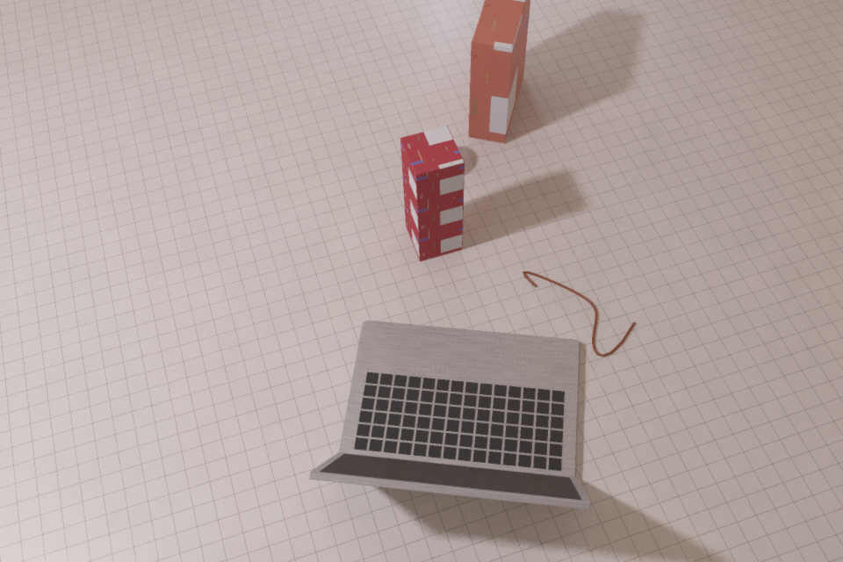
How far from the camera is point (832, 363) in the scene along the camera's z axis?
1257mm

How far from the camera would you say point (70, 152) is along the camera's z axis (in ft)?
4.91

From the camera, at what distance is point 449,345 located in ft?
4.17

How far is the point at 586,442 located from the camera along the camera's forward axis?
3.944 feet

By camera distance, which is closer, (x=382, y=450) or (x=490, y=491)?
(x=490, y=491)

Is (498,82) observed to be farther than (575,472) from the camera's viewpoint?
Yes

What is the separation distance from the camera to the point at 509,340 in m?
1.27

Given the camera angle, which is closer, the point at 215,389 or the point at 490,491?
the point at 490,491

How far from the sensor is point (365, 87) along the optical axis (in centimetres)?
156.1

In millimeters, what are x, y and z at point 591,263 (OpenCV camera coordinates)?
(246, -25, 1355)

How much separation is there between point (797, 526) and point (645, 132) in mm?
652

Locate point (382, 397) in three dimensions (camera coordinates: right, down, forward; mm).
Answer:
(-51, 153, 1230)

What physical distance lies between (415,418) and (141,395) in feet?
1.22

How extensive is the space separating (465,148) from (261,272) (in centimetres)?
38.2

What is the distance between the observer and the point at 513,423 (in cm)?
120.5

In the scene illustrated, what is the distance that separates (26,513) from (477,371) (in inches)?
23.56

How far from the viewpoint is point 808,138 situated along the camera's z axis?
58.15 inches
